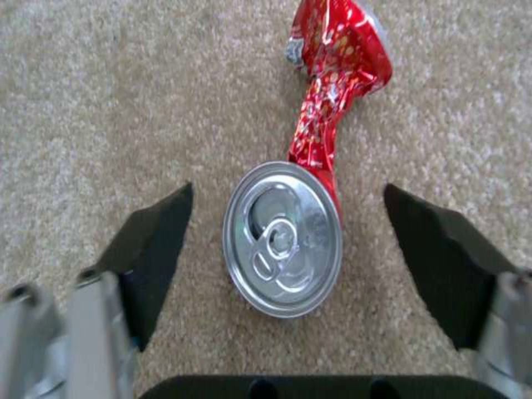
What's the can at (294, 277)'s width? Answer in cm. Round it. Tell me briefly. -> Width-wise, the can at (294, 277) comes in at 6 cm.
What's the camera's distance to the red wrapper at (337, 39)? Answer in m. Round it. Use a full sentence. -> Along the camera's viewing axis, the red wrapper at (337, 39) is 0.13 m out.
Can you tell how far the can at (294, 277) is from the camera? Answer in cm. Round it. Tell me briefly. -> The depth of the can at (294, 277) is 13 cm.
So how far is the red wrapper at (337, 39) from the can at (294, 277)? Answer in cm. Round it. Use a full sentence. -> In the real scene, the red wrapper at (337, 39) and the can at (294, 277) are separated by 9 cm, point to point.
